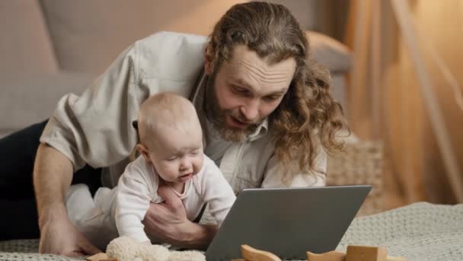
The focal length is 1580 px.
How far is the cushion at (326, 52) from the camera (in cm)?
434.2
